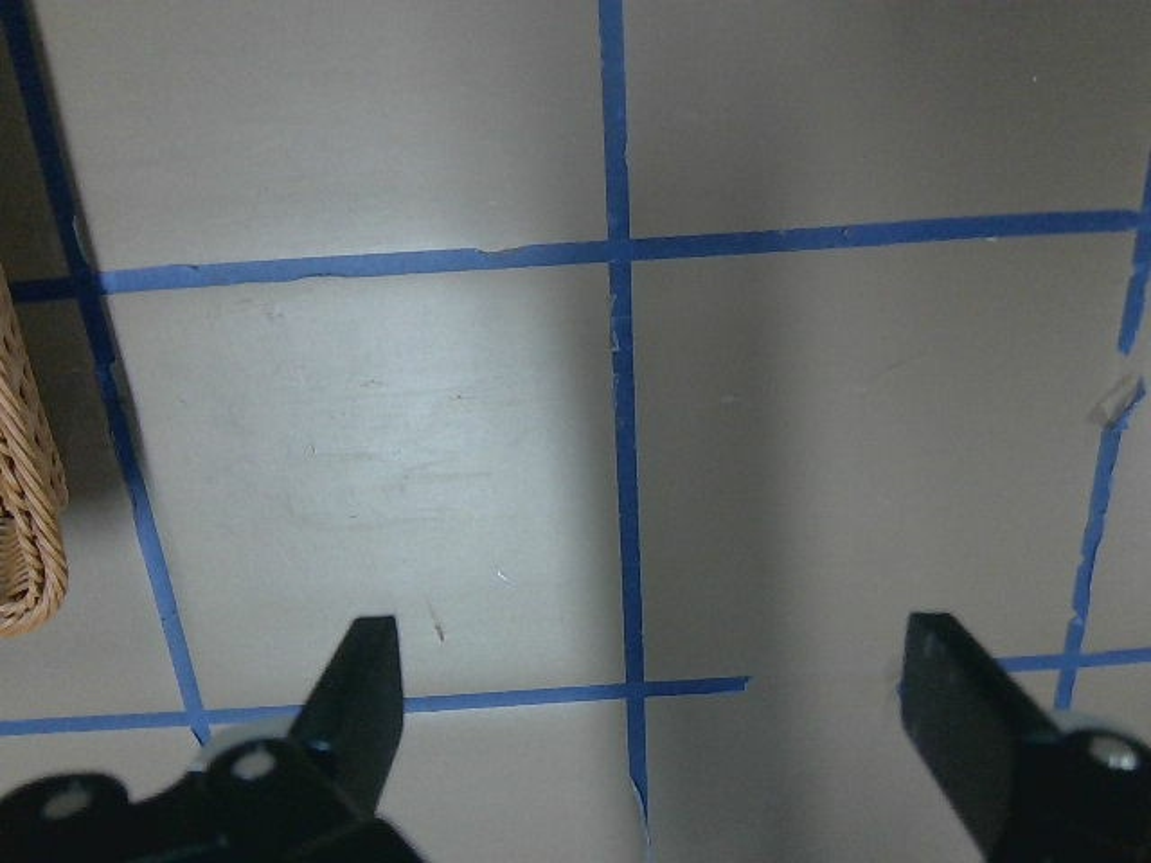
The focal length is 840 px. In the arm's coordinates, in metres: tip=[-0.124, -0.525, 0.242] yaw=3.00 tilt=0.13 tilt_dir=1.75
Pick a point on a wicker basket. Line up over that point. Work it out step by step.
Wicker basket: pixel (33, 493)
Spot straight below the gripper: (603, 340)
Error right in the picture ≈ -0.230 m
Error up in the picture ≈ -0.040 m
Picture right, in the arm's axes = (cos(yaw), sin(yaw)) = (cos(3.00), sin(3.00)) = (-0.990, 0.141)
Picture up, in the arm's axes = (-sin(yaw), cos(yaw)) = (-0.141, -0.990)
Move = error right · picture right + error up · picture up = -0.230 · (-0.990, 0.141) + (-0.040) · (-0.141, -0.990) = (0.233, 0.007) m
Target = tip + move = (-0.124, -0.525) + (0.233, 0.007) = (0.109, -0.518) m
Distance to move = √(0.233² + 0.007²) = 0.233 m
Already lined up (within 0.02 m)? 0.233 ≥ 0.02, so no
